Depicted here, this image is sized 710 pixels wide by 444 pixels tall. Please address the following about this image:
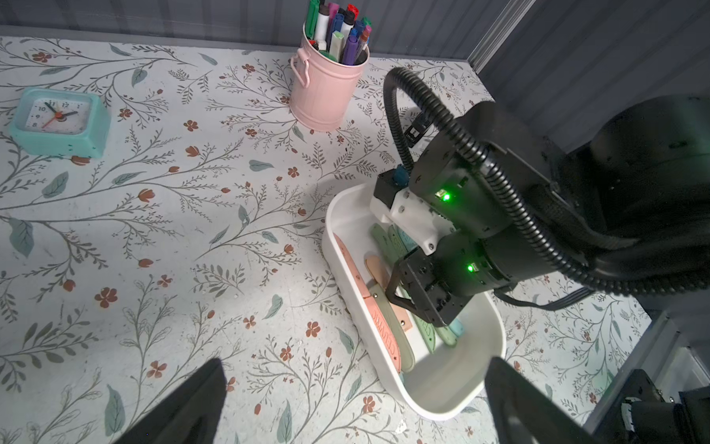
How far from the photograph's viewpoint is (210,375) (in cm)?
8.5

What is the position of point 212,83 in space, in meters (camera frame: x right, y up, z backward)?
(-0.211, 0.192, -0.392)

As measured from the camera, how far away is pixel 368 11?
1.733ft

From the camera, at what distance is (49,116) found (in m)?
0.269

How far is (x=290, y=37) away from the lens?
50.4cm

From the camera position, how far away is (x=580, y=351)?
17.17 inches

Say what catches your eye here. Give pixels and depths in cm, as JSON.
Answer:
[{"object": "teal clock", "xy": [58, 122], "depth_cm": 26.9}]

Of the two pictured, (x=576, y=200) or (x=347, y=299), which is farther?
(x=347, y=299)

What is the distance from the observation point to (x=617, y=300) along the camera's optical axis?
20.82 inches

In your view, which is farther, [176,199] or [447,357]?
[447,357]

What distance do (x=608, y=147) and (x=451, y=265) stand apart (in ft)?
0.421

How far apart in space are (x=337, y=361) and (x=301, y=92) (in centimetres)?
33.9

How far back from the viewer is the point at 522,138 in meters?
0.150

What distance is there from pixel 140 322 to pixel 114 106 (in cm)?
25.2

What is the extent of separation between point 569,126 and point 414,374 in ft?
2.184

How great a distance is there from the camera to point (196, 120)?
1.171 feet

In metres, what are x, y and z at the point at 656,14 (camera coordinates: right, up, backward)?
(0.556, 0.360, -0.489)

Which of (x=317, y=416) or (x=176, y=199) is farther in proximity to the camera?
(x=176, y=199)
